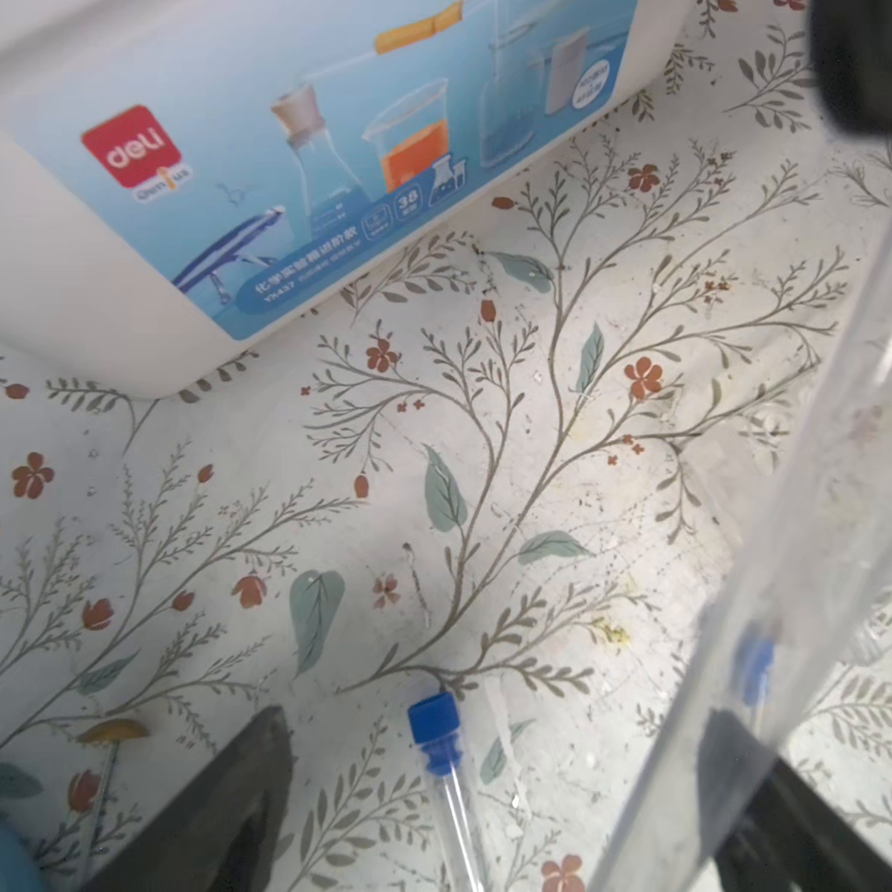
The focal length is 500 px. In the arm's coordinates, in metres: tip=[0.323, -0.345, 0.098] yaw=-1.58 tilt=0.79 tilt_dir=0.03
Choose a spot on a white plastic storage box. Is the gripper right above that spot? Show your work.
White plastic storage box: at (87, 295)
Going straight down, the gripper lands at: (496, 686)
Gap right in the image ≈ -0.109 m
Gap up in the image ≈ 0.099 m
Image right, in the arm's axes = (cos(yaw), sin(yaw)) = (cos(-1.58), sin(-1.58)) = (-0.009, -1.000)
Image up, in the arm's axes = (-sin(yaw), cos(yaw)) = (1.000, -0.009)
Move = gap right × image right + gap up × image up = -0.109 × (-0.009, -1.000) + 0.099 × (1.000, -0.009) = (0.100, 0.108) m
Target = tip + move = (0.323, -0.345) + (0.100, 0.108) = (0.423, -0.237) m
Distance to move = √(0.100² + 0.108²) = 0.147 m
Lined up (within 0.02 m)? 0.147 ≥ 0.02, so no
